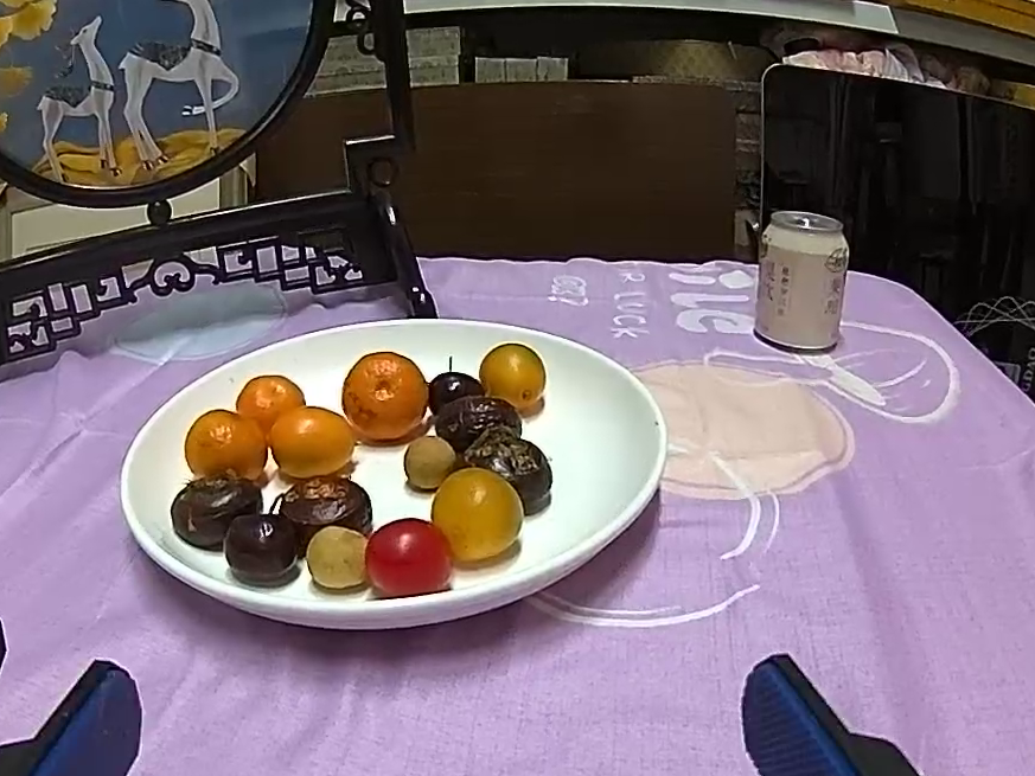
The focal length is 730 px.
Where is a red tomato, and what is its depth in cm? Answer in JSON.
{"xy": [407, 559], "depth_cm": 26.3}
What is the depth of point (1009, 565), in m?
0.256
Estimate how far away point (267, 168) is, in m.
1.206
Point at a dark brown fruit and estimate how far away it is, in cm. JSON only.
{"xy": [466, 419], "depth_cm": 34.2}
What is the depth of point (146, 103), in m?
0.458
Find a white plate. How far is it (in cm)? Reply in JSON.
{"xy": [598, 425], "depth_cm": 36.7}
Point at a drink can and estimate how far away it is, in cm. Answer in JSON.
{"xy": [802, 249], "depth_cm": 43.8}
